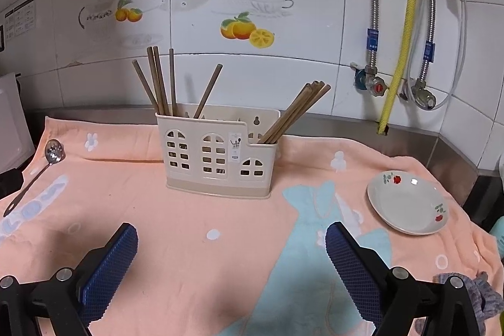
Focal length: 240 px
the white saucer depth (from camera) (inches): 14
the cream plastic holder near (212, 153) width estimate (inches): 7
